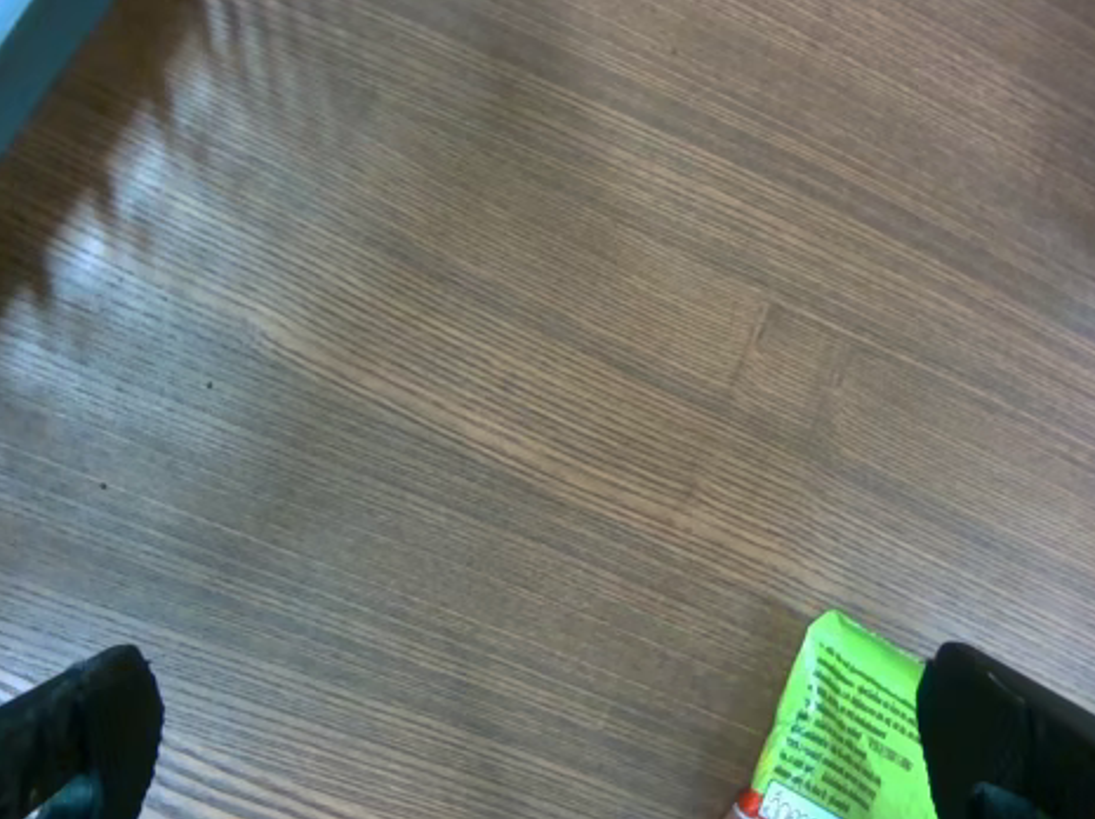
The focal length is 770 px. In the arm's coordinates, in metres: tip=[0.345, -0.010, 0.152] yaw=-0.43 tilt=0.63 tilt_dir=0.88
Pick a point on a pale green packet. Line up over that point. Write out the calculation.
Pale green packet: pixel (841, 773)
Where the gripper would land: (452, 590)
Gap right in the picture ≈ 0.128 m
Gap up in the picture ≈ -0.059 m
Picture right, in the arm's axes = (cos(yaw), sin(yaw)) = (cos(-0.43), sin(-0.43)) = (0.909, -0.417)
Picture up, in the arm's axes = (-sin(yaw), cos(yaw)) = (0.417, 0.909)
Move = gap right × picture right + gap up × picture up = 0.128 × (0.909, -0.417) + (-0.059) × (0.417, 0.909) = (0.092, -0.107) m
Goal = tip + move = (0.345, -0.010) + (0.092, -0.107) = (0.437, -0.117) m
Length of the move = √(0.092² + (-0.107)²) = 0.141 m
Lined up already (within 0.02 m)? 0.141 ≥ 0.02, so no
